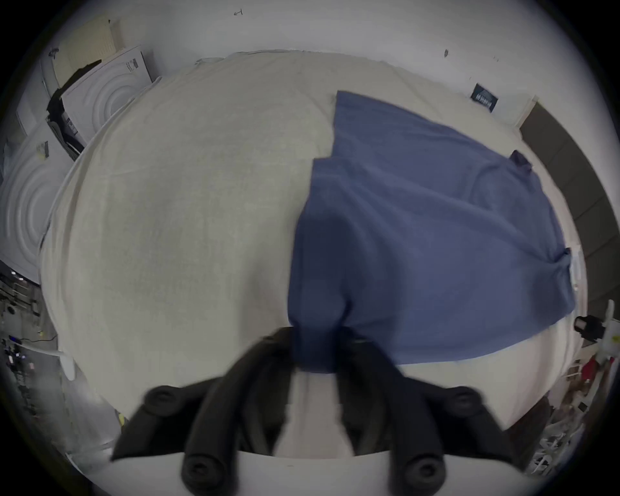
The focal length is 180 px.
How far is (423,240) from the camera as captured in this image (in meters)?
0.17

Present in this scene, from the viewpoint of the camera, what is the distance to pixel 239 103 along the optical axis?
0.721 feet

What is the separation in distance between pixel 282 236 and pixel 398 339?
0.14 meters

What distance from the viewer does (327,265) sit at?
0.511 ft

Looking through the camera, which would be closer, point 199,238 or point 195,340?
point 195,340

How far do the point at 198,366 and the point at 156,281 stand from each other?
0.08m

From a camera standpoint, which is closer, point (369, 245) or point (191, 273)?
point (191, 273)

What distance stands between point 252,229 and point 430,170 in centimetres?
23.2

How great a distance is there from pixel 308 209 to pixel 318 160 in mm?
53

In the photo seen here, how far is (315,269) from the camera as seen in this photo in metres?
0.15

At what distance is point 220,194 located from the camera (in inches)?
6.07

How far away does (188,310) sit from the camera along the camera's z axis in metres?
0.12

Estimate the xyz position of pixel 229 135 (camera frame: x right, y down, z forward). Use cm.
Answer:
(-10.1, -14.0, 18.6)

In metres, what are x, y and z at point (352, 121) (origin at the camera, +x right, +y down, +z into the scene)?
(0.053, -0.160, 0.192)

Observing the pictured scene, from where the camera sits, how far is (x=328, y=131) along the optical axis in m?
0.18

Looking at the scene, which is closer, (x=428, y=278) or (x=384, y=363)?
(x=384, y=363)

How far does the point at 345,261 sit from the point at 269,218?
7.3 centimetres

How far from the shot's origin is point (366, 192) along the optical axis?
18.0cm

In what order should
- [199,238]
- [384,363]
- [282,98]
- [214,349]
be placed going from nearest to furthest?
1. [384,363]
2. [214,349]
3. [199,238]
4. [282,98]

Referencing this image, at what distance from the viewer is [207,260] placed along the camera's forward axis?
13.4 cm

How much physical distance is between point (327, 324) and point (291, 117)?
0.24m

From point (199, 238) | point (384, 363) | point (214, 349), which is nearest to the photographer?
point (384, 363)

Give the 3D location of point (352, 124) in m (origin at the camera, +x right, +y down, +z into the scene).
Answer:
(0.052, -0.152, 0.189)
